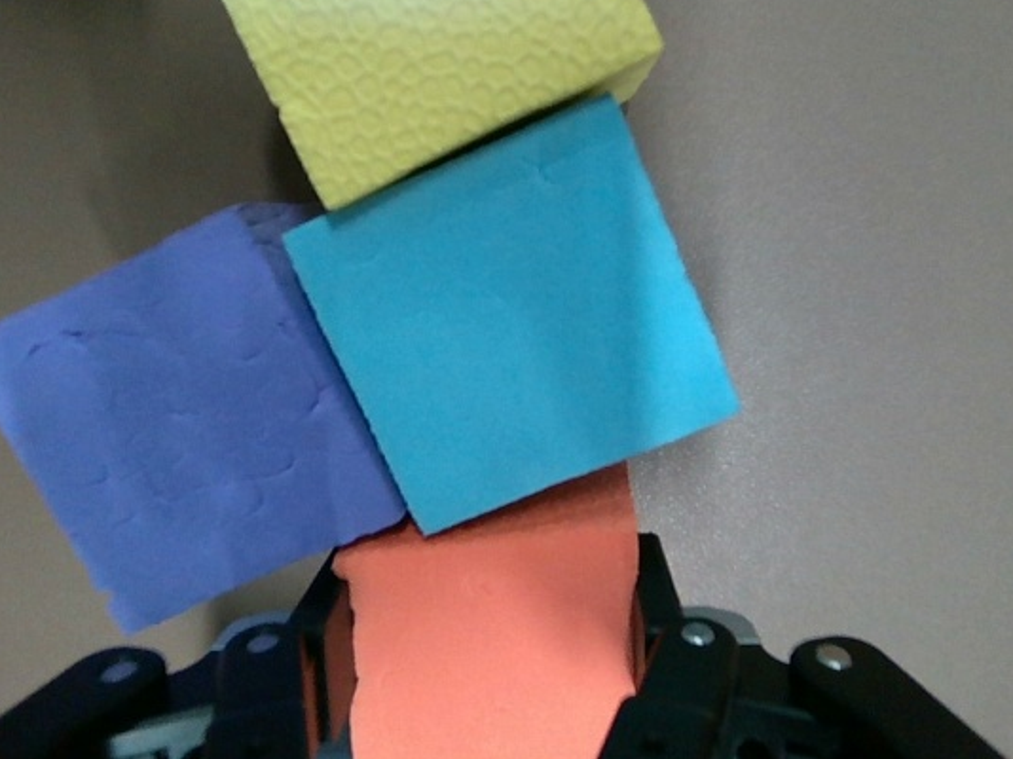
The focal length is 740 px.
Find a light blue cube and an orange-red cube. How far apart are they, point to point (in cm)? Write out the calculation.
Light blue cube: at (505, 334), depth ≈ 12.3 cm
Orange-red cube: at (486, 627), depth ≈ 13.4 cm
Offset across the image ≈ 5.4 cm
Depth offset = 13.4 - 12.3 = 1.1 cm
Straight-line distance = sqrt(offset across the image^2 + depth offset^2) = sqrt(5.4^2 + 1.1^2) = 5.5 cm
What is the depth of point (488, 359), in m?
0.12
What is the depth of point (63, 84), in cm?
17.8
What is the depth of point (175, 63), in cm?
17.7
